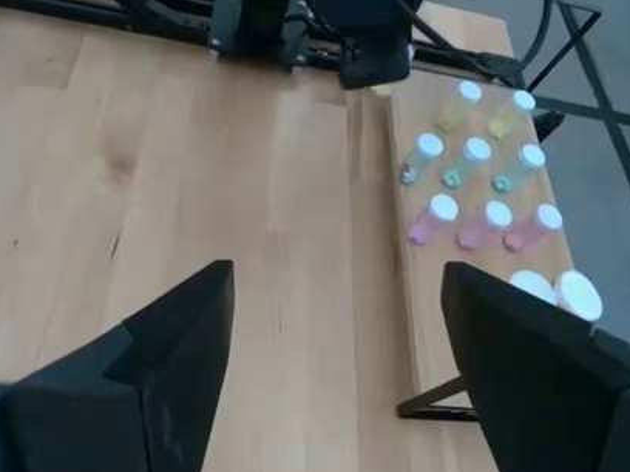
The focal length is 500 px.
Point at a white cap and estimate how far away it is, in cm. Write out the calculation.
Pixel: (576, 290)
Edges: (560, 276), (600, 316)
Apparent span = √((600 - 560)² + (316 - 276)²) = 57 px
Real span ≈ 4.6 cm
Distance = focal length · real span / apparent span = 500 · 4.6 / 57 = 40.4 cm
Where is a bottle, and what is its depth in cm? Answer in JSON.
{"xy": [439, 213], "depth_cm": 45.1}
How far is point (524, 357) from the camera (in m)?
0.07
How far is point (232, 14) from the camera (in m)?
0.64
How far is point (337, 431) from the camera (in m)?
0.44
